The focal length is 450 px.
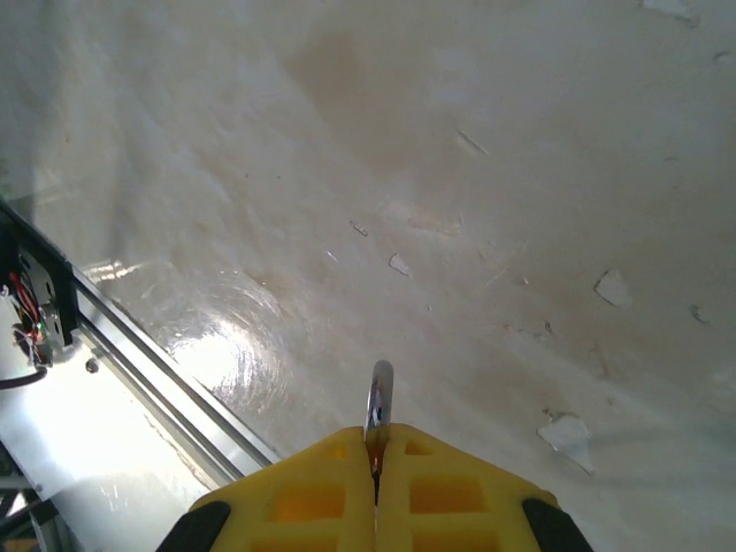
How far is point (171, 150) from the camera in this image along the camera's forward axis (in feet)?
0.590

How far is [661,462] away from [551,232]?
0.191 feet

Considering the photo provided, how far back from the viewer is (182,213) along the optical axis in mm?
190

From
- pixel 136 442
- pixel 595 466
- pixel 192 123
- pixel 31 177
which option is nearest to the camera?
pixel 595 466

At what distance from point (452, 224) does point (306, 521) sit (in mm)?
78

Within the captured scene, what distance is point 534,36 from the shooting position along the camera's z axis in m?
0.090

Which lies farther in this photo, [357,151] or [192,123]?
[192,123]

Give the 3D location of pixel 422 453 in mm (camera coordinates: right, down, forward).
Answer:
(10, 30, 79)

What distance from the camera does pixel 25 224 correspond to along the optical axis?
1.051 ft

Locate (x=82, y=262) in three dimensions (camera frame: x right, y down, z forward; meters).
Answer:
(-0.178, -0.011, 0.279)

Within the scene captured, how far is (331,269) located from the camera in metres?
0.146

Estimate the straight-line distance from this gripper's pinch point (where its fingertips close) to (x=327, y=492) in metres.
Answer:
0.023

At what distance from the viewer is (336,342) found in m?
0.156

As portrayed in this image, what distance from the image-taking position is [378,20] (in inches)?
4.29

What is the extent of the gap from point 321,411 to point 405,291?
0.071 meters

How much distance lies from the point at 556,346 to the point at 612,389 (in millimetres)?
15

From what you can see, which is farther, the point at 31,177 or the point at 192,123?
the point at 31,177

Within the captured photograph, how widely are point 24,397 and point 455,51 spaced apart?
62.8cm

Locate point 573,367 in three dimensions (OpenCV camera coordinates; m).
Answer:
(0.049, 0.021, 0.107)

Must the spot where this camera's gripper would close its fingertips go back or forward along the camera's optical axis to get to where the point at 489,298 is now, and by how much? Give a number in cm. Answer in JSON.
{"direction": "forward", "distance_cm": 2.2}

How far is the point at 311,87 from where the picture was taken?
128mm

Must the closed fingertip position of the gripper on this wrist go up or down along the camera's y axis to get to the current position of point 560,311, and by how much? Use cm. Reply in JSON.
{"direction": "up", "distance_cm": 2.8}

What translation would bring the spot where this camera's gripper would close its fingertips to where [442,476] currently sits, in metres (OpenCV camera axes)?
(0.011, -0.004, -0.022)

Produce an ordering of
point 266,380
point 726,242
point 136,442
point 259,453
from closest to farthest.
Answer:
point 726,242 → point 266,380 → point 259,453 → point 136,442

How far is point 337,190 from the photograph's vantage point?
134 mm

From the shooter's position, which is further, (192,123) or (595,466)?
(192,123)

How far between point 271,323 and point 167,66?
0.337ft
